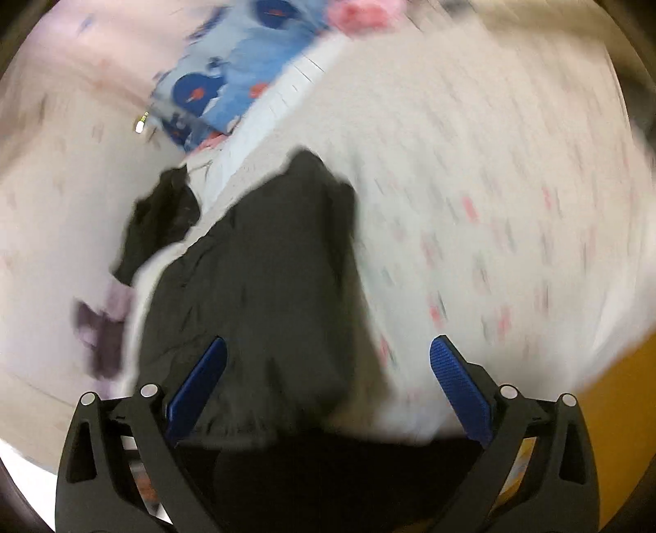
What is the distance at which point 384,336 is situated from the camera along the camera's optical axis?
0.185 m

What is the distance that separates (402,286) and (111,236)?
1423 millimetres

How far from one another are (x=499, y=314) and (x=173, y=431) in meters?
0.175

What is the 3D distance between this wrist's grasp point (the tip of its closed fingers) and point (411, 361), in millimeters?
71

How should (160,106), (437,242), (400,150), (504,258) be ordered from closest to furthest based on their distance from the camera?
(504,258) → (437,242) → (400,150) → (160,106)

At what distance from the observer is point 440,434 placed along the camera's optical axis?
0.126 metres

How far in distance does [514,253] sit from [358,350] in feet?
0.454

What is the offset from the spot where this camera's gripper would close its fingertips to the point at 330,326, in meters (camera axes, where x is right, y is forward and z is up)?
(0.000, 0.042, -0.002)

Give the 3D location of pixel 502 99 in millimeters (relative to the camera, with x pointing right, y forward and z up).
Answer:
(185, 173, 182)

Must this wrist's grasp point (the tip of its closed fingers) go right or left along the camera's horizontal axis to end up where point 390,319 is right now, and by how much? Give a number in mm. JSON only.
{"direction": "right", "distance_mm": 46}

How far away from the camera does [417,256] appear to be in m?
0.190

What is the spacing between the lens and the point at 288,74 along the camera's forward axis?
727 millimetres

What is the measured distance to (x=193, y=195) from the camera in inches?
35.81

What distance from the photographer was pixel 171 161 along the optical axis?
1247 mm

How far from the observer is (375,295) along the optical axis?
205 millimetres

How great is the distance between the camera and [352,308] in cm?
21.6

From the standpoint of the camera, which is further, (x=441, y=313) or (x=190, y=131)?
(x=190, y=131)

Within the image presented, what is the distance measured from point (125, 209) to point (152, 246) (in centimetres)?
59.4

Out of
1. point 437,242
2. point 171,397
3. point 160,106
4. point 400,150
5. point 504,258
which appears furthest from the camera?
point 160,106

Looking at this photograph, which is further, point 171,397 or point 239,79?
point 239,79

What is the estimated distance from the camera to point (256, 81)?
886 millimetres

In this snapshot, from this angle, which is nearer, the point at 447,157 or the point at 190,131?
the point at 447,157

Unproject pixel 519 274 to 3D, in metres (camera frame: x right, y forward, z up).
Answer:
(0.123, 0.130, -0.002)

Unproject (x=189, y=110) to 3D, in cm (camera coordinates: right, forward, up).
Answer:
(-65.9, 88.8, 75.9)

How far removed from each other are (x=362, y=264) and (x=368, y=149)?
15.9 centimetres

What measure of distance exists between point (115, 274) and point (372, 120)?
1211 millimetres

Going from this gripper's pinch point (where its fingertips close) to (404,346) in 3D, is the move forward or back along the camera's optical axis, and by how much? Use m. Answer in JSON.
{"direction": "forward", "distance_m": 0.042}
